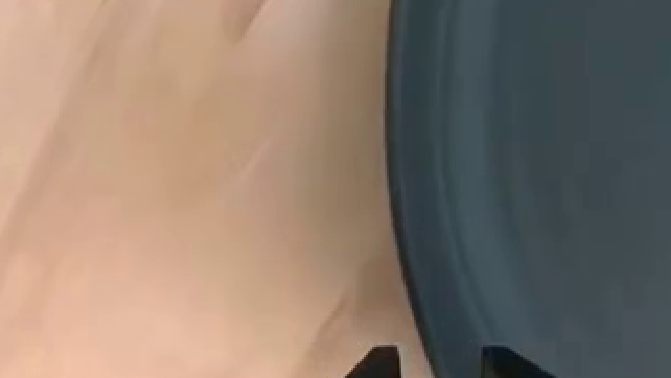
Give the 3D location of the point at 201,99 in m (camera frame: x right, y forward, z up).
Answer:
(-0.023, 0.124, 0.016)

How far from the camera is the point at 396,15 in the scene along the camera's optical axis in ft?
0.401

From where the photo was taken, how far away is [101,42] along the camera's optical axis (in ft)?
0.394

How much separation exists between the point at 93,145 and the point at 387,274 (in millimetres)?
59

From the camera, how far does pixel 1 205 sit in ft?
0.399

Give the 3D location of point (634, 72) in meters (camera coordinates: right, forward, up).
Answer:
(0.058, 0.129, 0.023)

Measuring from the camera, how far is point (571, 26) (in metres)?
0.127

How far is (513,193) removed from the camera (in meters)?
0.129

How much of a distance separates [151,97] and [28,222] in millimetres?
31

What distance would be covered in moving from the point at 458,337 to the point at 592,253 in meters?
0.032

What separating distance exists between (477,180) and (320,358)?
0.047m

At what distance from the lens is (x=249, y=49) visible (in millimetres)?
124

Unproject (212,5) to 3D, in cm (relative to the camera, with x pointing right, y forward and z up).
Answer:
(-2.1, 12.2, 3.1)

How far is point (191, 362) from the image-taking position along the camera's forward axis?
0.131 metres

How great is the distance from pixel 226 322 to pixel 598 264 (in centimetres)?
7.5

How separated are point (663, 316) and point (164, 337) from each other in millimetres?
103

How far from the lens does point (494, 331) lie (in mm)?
132

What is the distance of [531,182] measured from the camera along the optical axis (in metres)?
0.130
